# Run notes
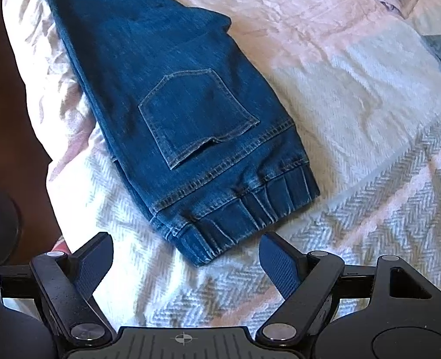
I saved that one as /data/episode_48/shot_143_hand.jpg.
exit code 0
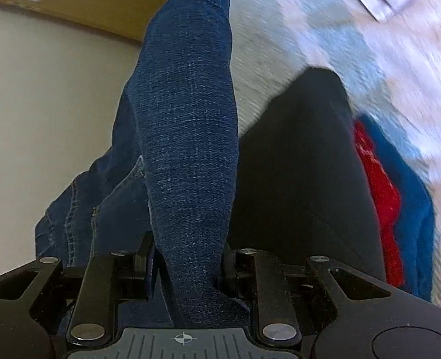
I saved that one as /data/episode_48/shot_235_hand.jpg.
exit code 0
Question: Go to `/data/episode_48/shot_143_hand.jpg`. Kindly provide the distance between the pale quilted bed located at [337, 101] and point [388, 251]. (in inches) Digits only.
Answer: 8.9

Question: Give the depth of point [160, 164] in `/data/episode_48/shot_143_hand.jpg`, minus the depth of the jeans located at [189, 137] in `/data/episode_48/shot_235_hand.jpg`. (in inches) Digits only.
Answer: 9.9

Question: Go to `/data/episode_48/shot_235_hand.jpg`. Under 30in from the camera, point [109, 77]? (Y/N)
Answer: N

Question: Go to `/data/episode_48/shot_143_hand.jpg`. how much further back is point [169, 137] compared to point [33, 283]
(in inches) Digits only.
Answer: 11.7

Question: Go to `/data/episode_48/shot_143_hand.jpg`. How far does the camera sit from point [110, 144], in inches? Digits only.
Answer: 14.7

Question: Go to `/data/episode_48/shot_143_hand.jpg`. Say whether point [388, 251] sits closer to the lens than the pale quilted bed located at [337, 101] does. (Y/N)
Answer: Y

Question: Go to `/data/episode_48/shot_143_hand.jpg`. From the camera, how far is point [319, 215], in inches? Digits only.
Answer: 14.9

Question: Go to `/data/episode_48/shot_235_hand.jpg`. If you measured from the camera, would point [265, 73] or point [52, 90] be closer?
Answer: point [265, 73]

